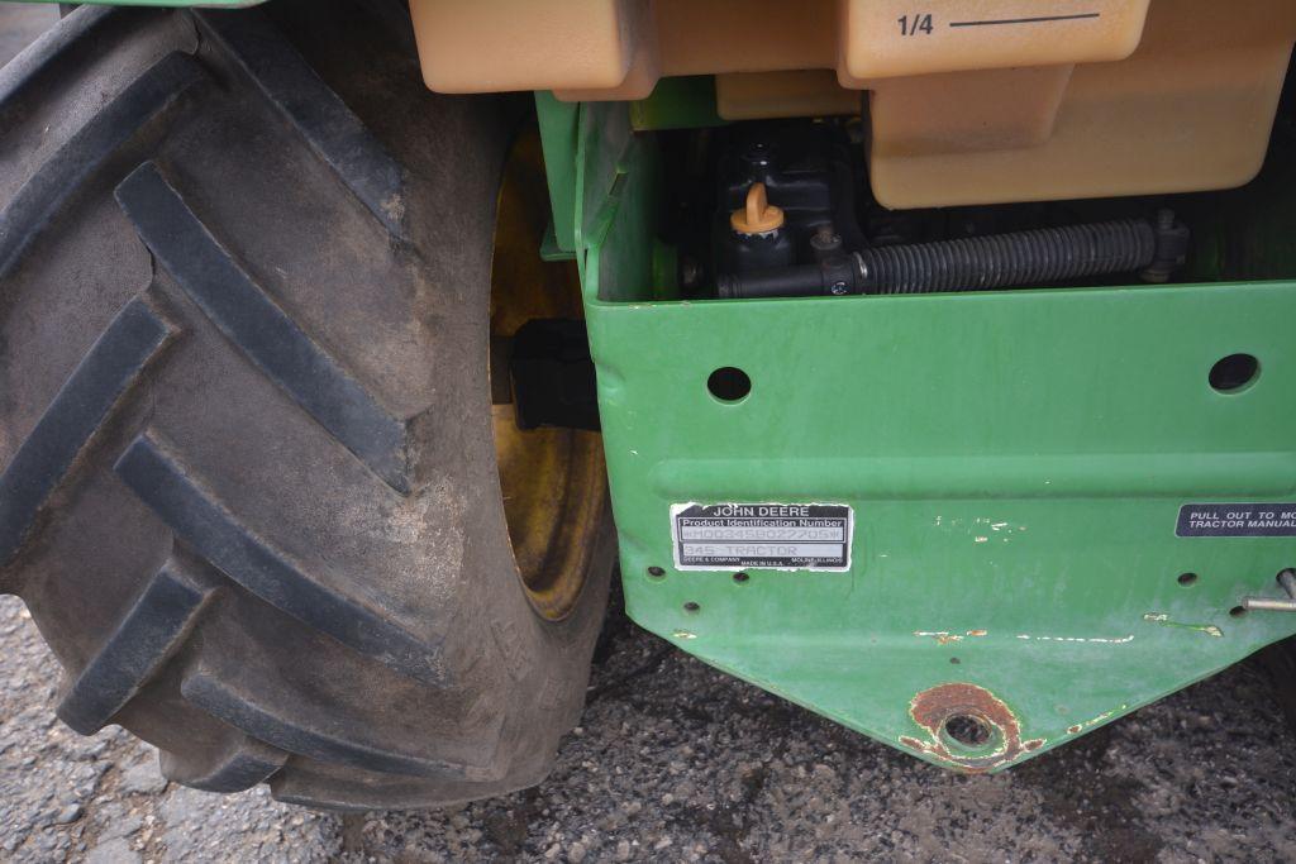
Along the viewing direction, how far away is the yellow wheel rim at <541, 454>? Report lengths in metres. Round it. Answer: 1.06 m or so.
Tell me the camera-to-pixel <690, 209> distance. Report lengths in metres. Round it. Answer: I'd estimate 1.03 m.
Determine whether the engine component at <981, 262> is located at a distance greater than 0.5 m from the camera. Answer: yes
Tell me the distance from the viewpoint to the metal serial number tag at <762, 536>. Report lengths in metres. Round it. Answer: It's about 0.86 m away.
